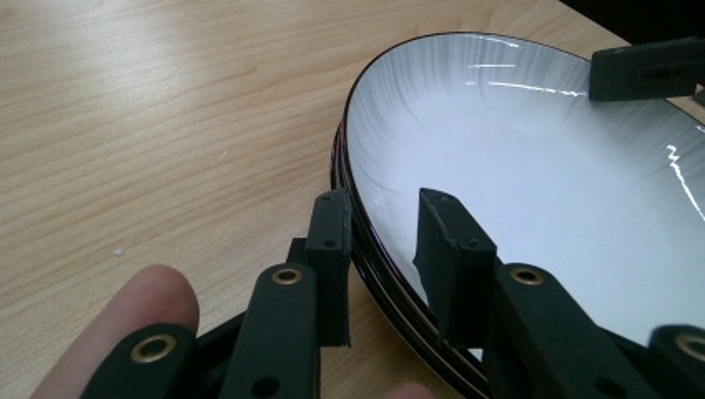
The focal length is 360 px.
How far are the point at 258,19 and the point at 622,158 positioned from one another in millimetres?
231

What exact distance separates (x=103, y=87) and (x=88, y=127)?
0.091 ft

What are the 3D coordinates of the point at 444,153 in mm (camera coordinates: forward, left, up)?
(176, -45, 22)

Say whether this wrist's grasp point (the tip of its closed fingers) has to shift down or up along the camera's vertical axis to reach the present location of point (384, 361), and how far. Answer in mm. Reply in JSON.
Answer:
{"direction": "down", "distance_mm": 49}

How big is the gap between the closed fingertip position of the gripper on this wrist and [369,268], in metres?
0.02

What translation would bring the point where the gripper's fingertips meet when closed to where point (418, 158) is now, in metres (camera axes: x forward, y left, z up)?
(0.055, -0.021, 0.027)

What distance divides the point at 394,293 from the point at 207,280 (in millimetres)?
76

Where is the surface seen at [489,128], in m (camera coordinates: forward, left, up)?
(0.191, -0.072, 0.038)

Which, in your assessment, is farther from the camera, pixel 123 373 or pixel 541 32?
pixel 541 32

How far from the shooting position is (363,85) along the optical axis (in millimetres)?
145

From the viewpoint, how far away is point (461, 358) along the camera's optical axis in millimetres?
79

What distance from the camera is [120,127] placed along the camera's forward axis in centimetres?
16.2

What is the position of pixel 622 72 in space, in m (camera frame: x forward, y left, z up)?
(0.171, -0.129, 0.061)

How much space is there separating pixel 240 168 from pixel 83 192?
0.06m

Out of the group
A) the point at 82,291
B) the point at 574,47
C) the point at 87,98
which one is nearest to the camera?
the point at 82,291

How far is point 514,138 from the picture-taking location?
0.19 meters

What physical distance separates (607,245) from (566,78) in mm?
87

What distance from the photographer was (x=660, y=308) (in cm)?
14.4

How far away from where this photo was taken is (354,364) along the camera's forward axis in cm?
12.4

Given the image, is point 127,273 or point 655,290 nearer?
point 127,273

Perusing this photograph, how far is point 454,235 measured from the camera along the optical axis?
2.98 inches

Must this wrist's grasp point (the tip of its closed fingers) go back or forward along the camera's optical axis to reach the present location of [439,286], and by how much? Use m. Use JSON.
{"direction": "back", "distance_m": 0.034}

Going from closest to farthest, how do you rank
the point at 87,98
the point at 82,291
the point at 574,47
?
the point at 82,291, the point at 87,98, the point at 574,47

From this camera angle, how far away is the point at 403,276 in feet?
0.29

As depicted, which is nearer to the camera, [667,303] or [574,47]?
[667,303]

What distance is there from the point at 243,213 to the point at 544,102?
0.542 ft

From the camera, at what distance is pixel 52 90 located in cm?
16.7
